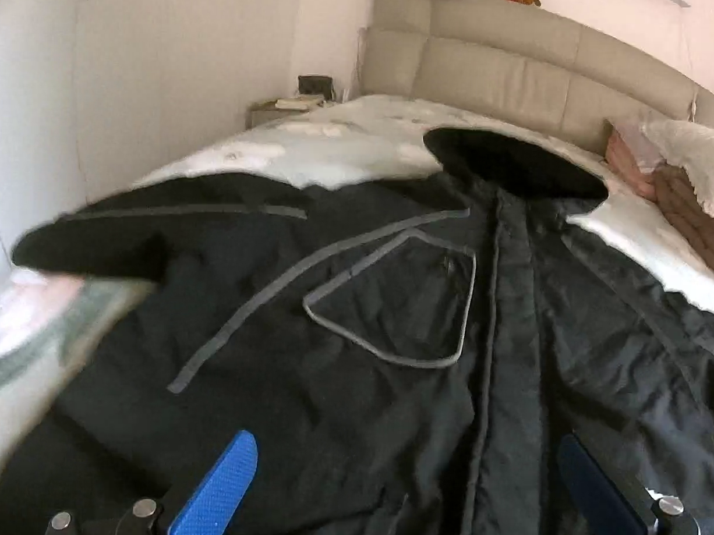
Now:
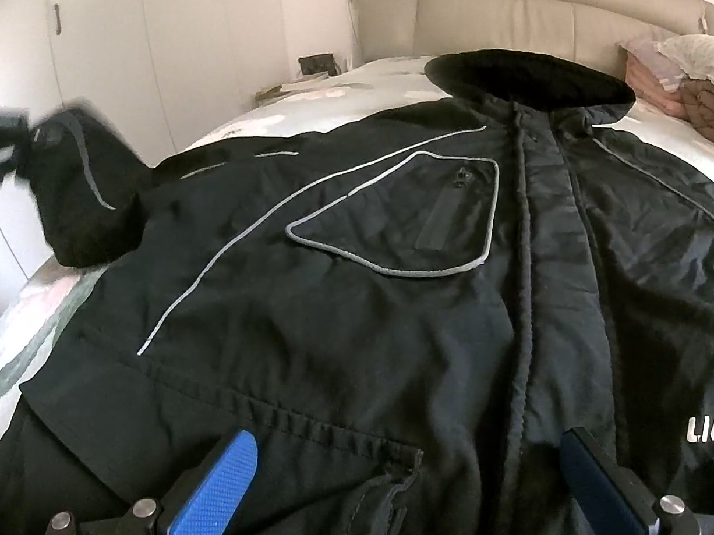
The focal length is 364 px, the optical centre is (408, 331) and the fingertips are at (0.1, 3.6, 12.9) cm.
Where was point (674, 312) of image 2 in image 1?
[593, 411]
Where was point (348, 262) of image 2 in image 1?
[354, 344]
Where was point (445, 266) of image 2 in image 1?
[428, 358]
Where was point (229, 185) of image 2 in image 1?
[249, 244]
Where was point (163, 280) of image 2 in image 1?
[191, 326]
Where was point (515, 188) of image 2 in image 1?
[486, 289]
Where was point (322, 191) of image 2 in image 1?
[329, 265]
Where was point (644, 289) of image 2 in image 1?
[575, 390]
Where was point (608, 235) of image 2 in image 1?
[554, 337]
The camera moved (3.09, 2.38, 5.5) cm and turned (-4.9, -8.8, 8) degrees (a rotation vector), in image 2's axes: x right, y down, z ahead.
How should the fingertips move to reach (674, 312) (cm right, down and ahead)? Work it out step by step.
Match in image 1: (593, 411)
Lens distortion: too large to triangulate
Depth: about 13.6 cm
Right of the camera: about 12.4 cm
Down from the camera: about -0.9 cm
From the fingertips = (right, down, depth) - fingertips = (12.4, -0.9, 13.6) - (0.1, 3.6, 12.9) = (12.3, -4.5, 0.7) cm
If I closed now, would that point be between the fingertips? no
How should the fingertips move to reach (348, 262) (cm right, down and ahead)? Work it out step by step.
Match in image 1: (354, 344)
Lens distortion: small
Without the rotation = (354, 344) rotated by (4.9, 8.8, -8) degrees = (410, 316)
Disparity in x = 410 - 348 = 62 px
Pixels from centre = 410 - 408 = 2 px
Depth = (focal length * move right - pixels from centre * move ahead) / disparity = (364 * 3.09 - 2 * 5.5) / 62 = (1124.76 - 11) / 62 = 1113.76 / 62 = 18.0 cm
Right of the camera = (x - centre x) * depth / focal length = (348 - 408) * 18.0 / 364 = -3.0 cm
Down from the camera = (y - centre y) * depth / focal length = (262 - 331) * 18.0 / 364 = -3.4 cm
From the fingertips = (right, down, depth) - fingertips = (-3.0, -3.4, 18.0) - (0.1, 3.6, 12.9) = (-3.1, -7.0, 5.1) cm
If I closed now, would that point be between the fingertips? no
